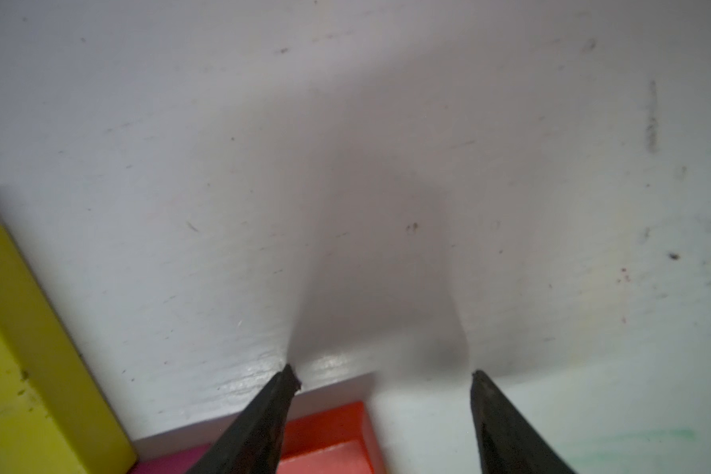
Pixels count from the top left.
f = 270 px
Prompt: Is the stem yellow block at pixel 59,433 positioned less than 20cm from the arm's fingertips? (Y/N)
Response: Y

